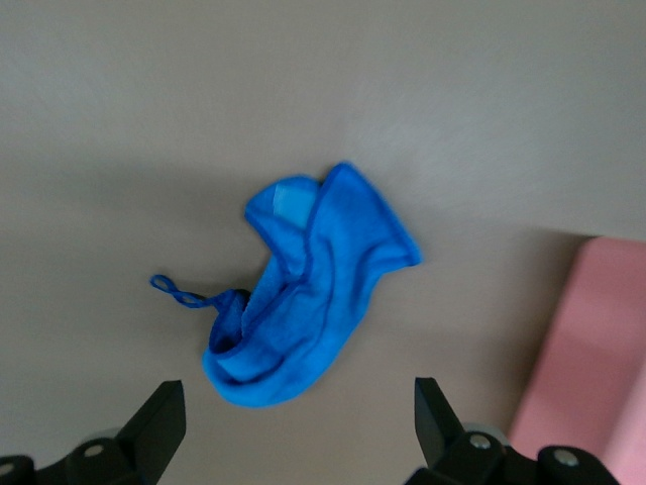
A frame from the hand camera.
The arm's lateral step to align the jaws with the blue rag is 0.018 metres right.
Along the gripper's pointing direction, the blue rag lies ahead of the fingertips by 0.121 metres.
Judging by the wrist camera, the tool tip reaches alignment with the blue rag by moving up.
